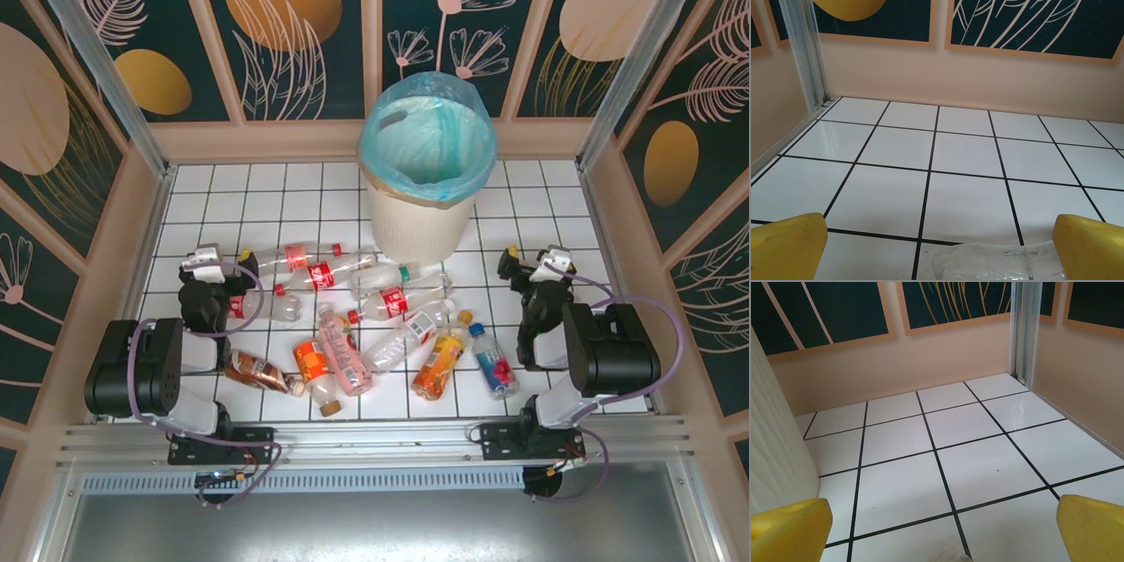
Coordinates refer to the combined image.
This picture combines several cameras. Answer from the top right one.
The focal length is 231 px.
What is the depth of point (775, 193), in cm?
25.3
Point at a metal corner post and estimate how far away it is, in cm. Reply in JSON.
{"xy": [803, 52], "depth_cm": 43.9}
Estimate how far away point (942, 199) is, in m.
0.262
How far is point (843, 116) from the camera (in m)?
0.407
